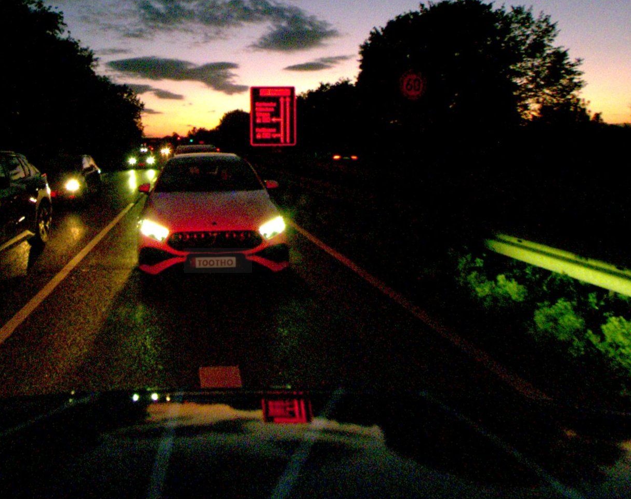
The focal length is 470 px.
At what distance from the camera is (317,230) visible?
958 centimetres

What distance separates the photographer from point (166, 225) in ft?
17.0

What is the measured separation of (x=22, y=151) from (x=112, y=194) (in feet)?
70.7

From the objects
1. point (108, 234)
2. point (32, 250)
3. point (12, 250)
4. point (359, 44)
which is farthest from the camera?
point (359, 44)

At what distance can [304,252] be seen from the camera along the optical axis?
7.70 metres

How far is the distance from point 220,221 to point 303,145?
70.5 m

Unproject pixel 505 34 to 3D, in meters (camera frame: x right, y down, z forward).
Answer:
(11.32, -13.21, 31.39)

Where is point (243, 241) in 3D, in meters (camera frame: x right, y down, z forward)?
(-0.77, -0.05, 5.04)

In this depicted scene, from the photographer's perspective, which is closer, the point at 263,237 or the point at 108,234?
the point at 263,237

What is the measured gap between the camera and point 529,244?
570cm

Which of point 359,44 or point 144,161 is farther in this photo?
point 359,44

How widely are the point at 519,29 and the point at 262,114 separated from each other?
17861 millimetres

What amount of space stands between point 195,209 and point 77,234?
438 centimetres

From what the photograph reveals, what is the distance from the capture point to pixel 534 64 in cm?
3068

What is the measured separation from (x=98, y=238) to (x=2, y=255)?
9.61 feet

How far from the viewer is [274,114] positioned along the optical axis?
84.3ft

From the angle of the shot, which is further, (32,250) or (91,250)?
(91,250)

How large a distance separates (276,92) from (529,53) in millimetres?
15418

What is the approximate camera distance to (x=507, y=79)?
31100 mm

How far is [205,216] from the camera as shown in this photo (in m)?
5.45

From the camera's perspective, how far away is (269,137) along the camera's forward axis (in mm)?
25918

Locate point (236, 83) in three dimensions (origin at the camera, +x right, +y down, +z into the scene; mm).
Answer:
(-4210, -8889, 24840)

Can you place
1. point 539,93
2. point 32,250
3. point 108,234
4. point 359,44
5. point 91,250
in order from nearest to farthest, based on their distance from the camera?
1. point 32,250
2. point 91,250
3. point 108,234
4. point 539,93
5. point 359,44
